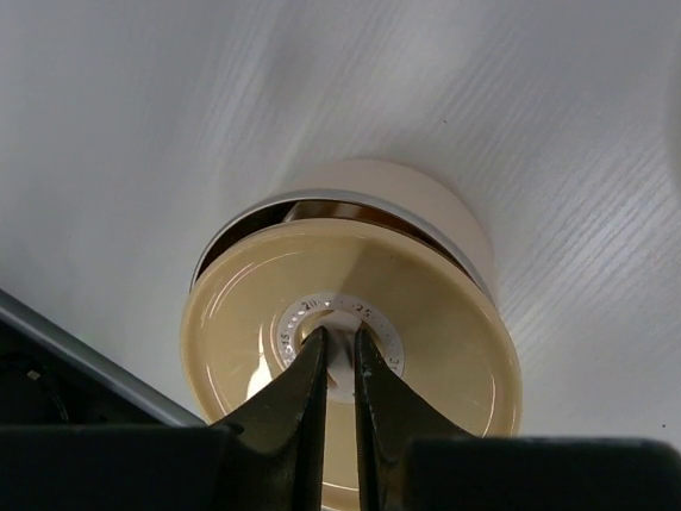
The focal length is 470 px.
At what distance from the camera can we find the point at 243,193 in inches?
8.82

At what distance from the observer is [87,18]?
8.29 inches

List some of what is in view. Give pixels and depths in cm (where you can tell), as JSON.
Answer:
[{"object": "lunch box", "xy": [430, 207]}, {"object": "tan disc lid", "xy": [436, 350], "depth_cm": 14.2}]

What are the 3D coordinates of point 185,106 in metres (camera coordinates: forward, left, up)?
(0.214, 0.070, 0.067)

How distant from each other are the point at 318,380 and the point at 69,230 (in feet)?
0.740

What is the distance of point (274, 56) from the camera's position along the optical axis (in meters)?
0.194

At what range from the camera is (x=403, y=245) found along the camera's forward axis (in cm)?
13.0

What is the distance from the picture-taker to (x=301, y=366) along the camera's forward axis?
4.29 inches

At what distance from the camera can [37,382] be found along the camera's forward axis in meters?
0.301

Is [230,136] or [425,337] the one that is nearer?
[425,337]

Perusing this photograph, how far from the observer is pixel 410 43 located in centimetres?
17.8

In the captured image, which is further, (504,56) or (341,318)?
(504,56)

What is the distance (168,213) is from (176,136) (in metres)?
0.041

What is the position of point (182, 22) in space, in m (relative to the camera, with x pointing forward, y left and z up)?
(0.199, 0.066, 0.098)

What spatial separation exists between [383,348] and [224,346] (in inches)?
2.14

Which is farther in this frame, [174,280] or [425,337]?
[174,280]

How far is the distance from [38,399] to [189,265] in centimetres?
15.1

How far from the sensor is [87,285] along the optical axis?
279 mm
